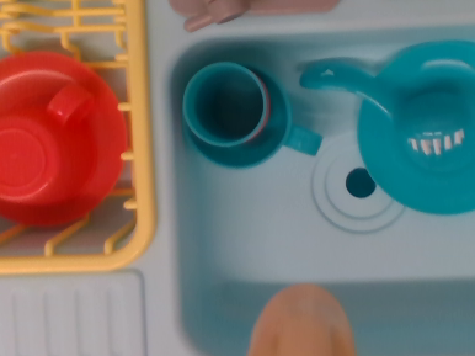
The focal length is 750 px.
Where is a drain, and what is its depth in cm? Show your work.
Position in the image: (348, 196)
Opposite edges: (320, 209), (369, 176)
Apparent size = √((369 - 320)² + (209 - 176)²) = 59 px
True size ≈ 3.5 cm
Depth = focal length · true size / apparent size = 750 · 3.5 / 59 = 44.5 cm
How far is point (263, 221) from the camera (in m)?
0.446
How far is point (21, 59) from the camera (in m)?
0.424
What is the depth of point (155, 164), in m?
0.384
